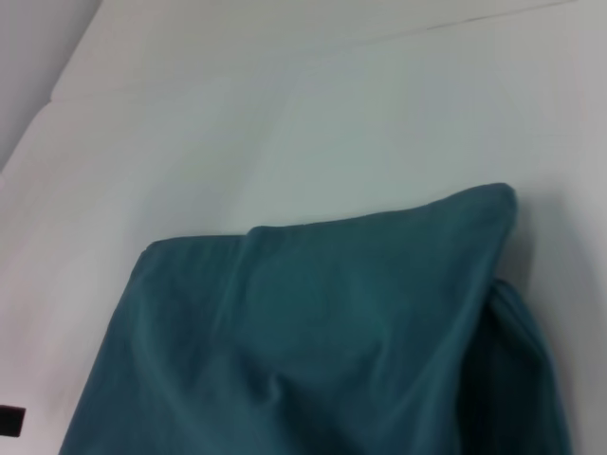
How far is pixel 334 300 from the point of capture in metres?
0.309

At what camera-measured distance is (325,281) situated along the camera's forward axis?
31.9 cm

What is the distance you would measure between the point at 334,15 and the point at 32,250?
364 mm

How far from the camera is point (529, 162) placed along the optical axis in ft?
0.942

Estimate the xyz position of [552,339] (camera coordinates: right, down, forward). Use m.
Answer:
(0.101, 0.046, 0.240)

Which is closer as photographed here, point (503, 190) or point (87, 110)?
point (503, 190)

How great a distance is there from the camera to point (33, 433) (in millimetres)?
420

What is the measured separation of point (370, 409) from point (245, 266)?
0.438ft

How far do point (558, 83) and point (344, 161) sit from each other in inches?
5.05

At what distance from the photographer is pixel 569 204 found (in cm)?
26.5

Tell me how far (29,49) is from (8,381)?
460mm

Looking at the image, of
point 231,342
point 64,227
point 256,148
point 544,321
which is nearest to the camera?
point 544,321

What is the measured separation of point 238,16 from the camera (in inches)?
21.29

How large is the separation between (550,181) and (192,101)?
0.340 m

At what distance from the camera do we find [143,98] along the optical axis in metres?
0.589

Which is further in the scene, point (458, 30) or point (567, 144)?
point (458, 30)

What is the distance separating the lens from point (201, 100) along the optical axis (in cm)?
50.9

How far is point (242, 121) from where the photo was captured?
45.6 cm

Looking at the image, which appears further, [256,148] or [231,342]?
[256,148]

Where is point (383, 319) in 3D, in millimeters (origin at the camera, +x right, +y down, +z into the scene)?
(36, 45, 281)

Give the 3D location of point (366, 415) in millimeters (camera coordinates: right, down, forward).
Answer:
(26, 85, 263)

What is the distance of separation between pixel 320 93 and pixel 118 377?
238 millimetres

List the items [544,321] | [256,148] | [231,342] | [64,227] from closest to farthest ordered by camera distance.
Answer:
1. [544,321]
2. [231,342]
3. [256,148]
4. [64,227]
